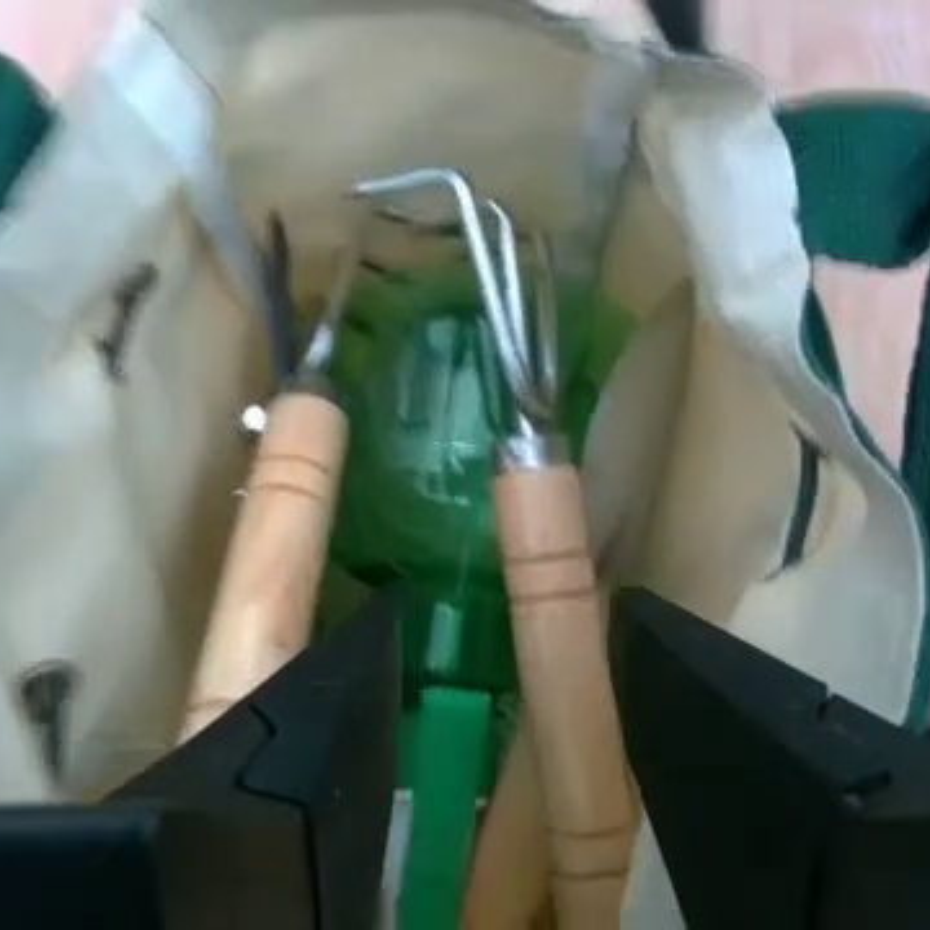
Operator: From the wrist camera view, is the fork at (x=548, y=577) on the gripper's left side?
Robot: no
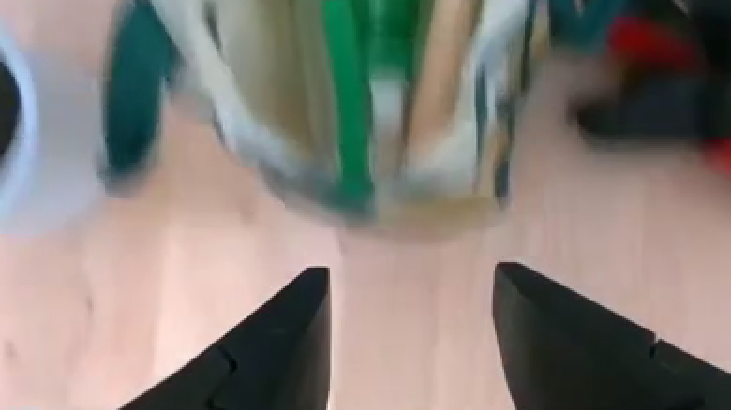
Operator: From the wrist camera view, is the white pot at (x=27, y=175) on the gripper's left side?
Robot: yes
